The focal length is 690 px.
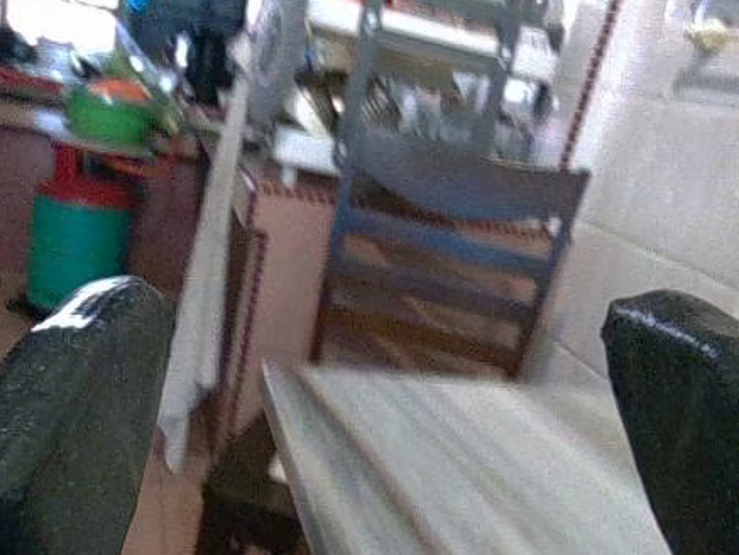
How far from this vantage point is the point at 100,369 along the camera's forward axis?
72 millimetres

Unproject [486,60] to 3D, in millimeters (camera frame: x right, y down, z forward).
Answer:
(195, -366, 1200)

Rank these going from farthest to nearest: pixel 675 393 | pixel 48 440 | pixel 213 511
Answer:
pixel 213 511
pixel 675 393
pixel 48 440

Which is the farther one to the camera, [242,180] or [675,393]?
[242,180]

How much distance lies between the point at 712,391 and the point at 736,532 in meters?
0.015

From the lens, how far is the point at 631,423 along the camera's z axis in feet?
0.311

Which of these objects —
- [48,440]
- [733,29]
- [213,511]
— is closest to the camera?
[48,440]

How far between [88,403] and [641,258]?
117.4 centimetres

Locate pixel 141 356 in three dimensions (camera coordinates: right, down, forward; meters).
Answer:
(-0.029, 0.010, 0.085)

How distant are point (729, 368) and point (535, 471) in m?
0.304

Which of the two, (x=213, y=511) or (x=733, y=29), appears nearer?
(x=213, y=511)

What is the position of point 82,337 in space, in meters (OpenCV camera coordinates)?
(-0.031, 0.007, 0.073)

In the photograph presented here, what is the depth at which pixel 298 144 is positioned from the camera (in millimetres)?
1124

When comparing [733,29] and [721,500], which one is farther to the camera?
[733,29]

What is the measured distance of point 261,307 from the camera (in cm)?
117.4

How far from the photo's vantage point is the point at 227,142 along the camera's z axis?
1.255 m

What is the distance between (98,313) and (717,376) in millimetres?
70

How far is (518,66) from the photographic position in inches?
48.94

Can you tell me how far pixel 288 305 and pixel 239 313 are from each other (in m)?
0.107

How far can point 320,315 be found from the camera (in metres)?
1.111

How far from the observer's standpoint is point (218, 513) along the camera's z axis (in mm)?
813

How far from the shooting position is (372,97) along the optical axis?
1.215 metres

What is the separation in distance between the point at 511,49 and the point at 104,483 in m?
1.230
